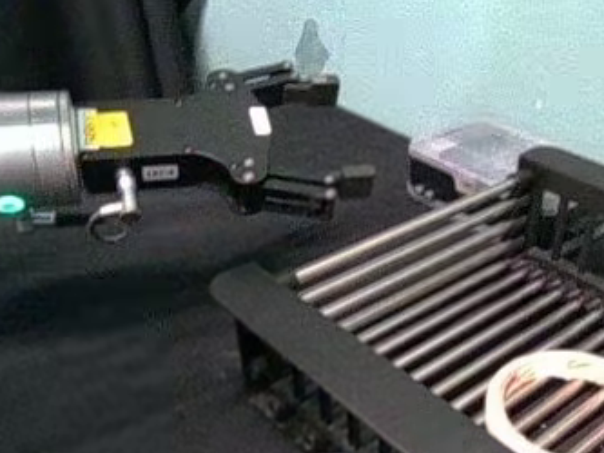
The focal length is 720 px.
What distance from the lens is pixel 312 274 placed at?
38.3cm

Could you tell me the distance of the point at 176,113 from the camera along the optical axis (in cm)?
41.1

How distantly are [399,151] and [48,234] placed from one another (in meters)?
0.33

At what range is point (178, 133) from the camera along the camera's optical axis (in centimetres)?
39.9

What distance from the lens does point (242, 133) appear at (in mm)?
401

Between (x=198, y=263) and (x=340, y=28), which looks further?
(x=340, y=28)

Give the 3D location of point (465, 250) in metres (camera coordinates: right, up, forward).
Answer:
(0.105, -0.016, 0.455)

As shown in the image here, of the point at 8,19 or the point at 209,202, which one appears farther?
the point at 8,19

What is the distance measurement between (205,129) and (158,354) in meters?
0.15

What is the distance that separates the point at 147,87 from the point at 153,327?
64.9 centimetres

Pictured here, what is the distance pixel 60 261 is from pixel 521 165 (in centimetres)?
34.9

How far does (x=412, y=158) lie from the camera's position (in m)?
0.60

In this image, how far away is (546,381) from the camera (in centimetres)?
38.1

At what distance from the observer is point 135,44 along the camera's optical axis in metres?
1.04

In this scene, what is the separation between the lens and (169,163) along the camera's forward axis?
1.287 feet

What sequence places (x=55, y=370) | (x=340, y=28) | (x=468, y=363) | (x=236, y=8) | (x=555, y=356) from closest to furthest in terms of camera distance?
(x=555, y=356)
(x=468, y=363)
(x=55, y=370)
(x=340, y=28)
(x=236, y=8)

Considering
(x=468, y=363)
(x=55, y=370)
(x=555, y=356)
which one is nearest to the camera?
(x=555, y=356)

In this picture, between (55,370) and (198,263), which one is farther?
(198,263)

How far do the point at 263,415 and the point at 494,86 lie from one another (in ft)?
1.25

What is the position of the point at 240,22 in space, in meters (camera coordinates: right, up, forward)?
(-0.075, 0.261, 0.985)

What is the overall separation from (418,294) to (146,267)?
0.22 metres

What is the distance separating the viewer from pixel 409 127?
748 mm

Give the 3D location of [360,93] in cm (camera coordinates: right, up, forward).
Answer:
(6.6, 14.4, 80.6)
